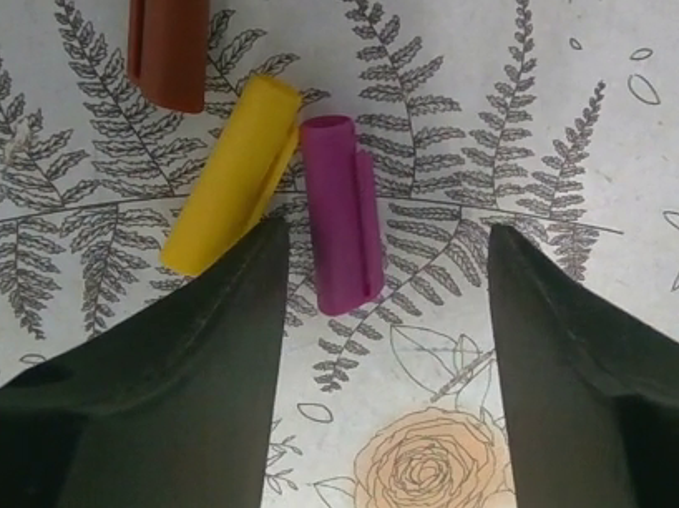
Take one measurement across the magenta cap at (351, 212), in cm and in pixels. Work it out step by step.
Real size ≈ 1.3 cm
Opposite edges: (311, 217), (378, 210)
Size in pixels = √((378 − 311)² + (217 − 210)²) = 67 px
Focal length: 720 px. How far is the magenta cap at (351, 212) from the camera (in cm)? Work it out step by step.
Distance = focal length × real size ÷ size in pixels = 720 × 1.3 ÷ 67 = 14.0 cm
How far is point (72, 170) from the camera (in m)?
0.14
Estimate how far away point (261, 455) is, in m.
0.12
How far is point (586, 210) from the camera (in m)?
0.17
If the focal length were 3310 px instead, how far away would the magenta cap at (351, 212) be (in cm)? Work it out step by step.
Distance = focal length × real size ÷ size in pixels = 3310 × 1.3 ÷ 67 = 64.2 cm
